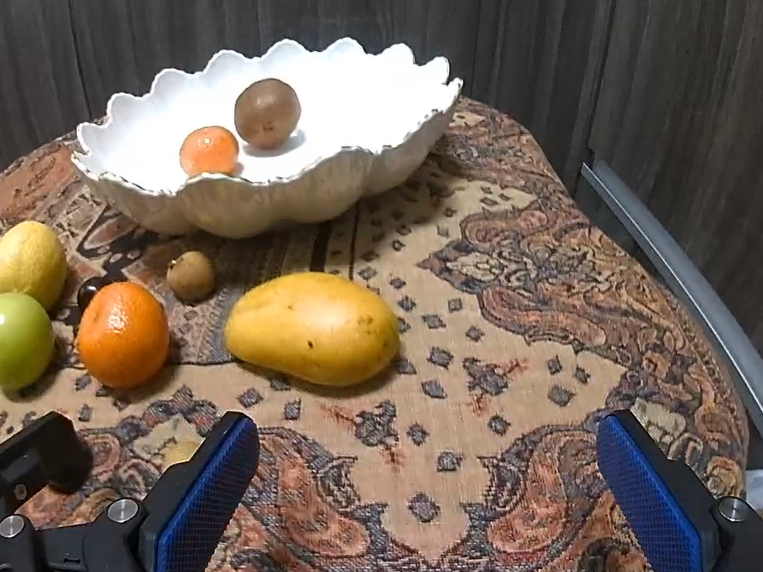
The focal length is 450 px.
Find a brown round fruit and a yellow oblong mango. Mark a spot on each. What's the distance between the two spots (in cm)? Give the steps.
Brown round fruit: at (267, 112), depth ≈ 30.6 cm
Yellow oblong mango: at (312, 327), depth ≈ 16.5 cm
Gap in the image plane ≈ 16.4 cm
Depth gap = 30.6 - 16.5 = 14.1 cm
Straight-line distance = √(gap in the image plane² + depth gap²) = √(16.4² + 14.1²) = 21.6 cm
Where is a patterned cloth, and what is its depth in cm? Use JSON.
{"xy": [430, 558], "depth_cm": 13.0}
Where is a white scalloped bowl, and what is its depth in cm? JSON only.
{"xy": [373, 112], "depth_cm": 35.8}
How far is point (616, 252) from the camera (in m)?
0.26
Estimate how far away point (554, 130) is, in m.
0.57
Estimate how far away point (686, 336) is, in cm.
21.1
